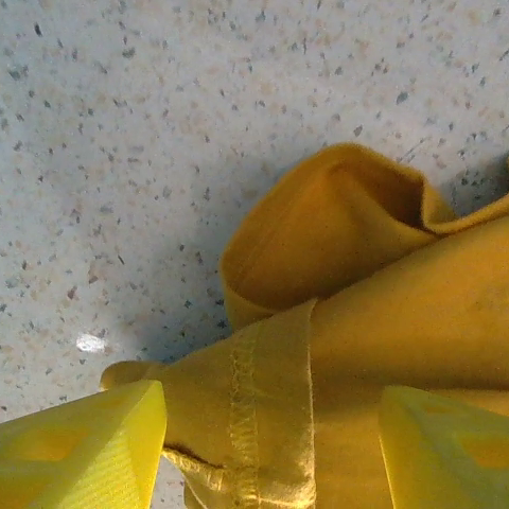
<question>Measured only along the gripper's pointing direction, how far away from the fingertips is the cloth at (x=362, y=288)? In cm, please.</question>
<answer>3.6 cm more.</answer>
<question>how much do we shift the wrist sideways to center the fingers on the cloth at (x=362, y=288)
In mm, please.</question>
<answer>I'd say 26 mm right.</answer>
